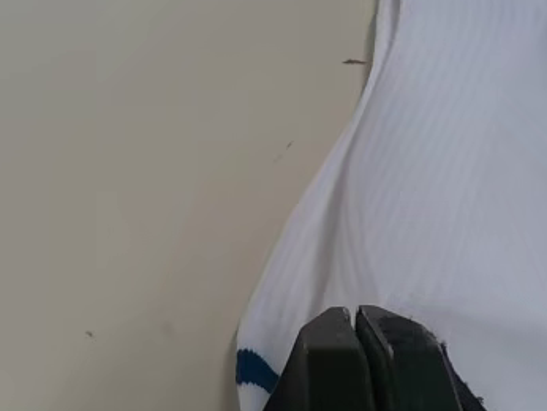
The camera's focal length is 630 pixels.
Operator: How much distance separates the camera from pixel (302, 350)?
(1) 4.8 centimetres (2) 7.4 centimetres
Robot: (2) 7.4 centimetres
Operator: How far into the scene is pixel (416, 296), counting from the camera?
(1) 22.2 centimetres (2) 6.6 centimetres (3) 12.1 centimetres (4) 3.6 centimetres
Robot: (3) 12.1 centimetres
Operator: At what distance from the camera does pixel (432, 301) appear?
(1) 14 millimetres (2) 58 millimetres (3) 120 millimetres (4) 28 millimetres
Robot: (3) 120 millimetres
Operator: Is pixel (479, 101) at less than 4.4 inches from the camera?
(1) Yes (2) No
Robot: (2) No
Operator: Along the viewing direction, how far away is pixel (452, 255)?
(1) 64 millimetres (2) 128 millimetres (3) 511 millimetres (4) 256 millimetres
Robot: (2) 128 millimetres
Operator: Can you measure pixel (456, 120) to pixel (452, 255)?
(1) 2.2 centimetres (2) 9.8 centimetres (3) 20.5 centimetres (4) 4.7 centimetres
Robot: (4) 4.7 centimetres
